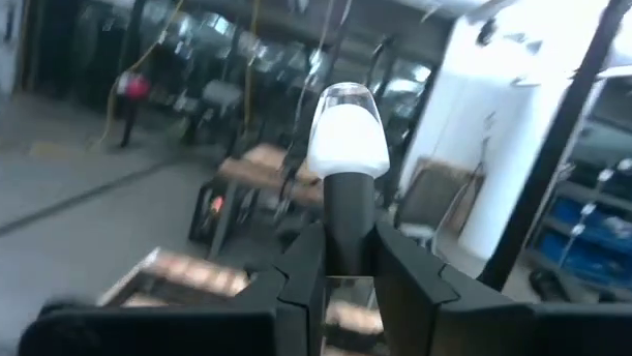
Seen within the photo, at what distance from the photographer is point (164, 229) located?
2.77m

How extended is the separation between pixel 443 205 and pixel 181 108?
368.6 centimetres

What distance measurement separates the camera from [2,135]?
3.56 m

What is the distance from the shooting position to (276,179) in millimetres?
2037

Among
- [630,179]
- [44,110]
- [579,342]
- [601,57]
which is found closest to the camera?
[579,342]

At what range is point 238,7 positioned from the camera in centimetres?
430.8

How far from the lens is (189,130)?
4677 mm

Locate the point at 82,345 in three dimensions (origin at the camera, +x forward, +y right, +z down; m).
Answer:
(0.036, -0.025, 0.018)

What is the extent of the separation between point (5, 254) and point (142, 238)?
2.522ft

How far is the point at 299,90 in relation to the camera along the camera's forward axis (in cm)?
449.9

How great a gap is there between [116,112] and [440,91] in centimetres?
441.9

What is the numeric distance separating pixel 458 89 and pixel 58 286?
4.54 m

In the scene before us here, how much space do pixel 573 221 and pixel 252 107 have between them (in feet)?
14.66

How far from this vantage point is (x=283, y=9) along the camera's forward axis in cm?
430.9

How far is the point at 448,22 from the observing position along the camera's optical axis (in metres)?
4.33

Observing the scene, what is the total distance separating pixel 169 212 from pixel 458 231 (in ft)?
12.19

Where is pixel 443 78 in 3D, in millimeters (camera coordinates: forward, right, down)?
(4414, 1689, -1324)

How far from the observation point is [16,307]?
63.44 inches

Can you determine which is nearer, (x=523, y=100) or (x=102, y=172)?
(x=102, y=172)

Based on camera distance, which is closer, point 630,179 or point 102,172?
point 102,172

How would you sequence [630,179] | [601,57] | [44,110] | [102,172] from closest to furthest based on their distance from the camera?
[601,57] < [102,172] < [630,179] < [44,110]

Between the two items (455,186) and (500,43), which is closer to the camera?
(455,186)

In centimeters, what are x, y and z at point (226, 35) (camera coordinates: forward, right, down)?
(438.3, -117.8, -186.1)
